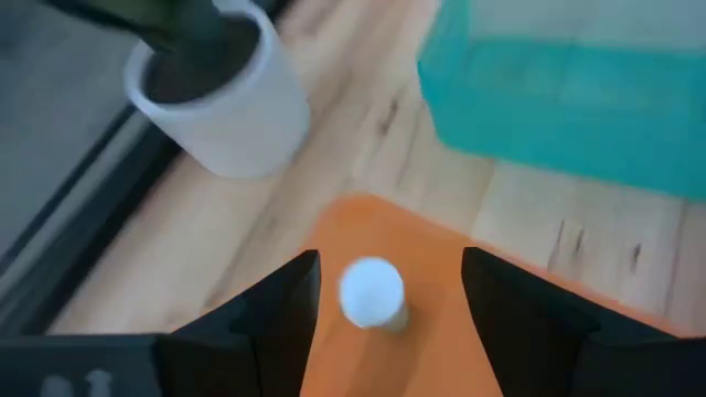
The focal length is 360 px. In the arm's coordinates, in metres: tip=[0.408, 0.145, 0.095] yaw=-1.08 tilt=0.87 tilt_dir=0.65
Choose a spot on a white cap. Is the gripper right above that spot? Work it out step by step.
White cap: pixel (371, 288)
Going straight down, the gripper lands at: (399, 293)
Error right in the image ≈ -0.011 m
Error up in the image ≈ 0.003 m
Image right, in the arm's axes = (cos(yaw), sin(yaw)) = (cos(-1.08), sin(-1.08)) = (0.471, -0.882)
Image up, in the arm's axes = (-sin(yaw), cos(yaw)) = (0.882, 0.471)
Move = error right × image right + error up × image up = -0.011 × (0.471, -0.882) + 0.003 × (0.882, 0.471) = (-0.003, 0.011) m
Target = tip + move = (0.408, 0.145) + (-0.003, 0.011) = (0.405, 0.156) m
Length of the move = √((-0.003)² + 0.011²) = 0.011 m
Lined up (within 0.02 m)? 0.011 < 0.02, so yes
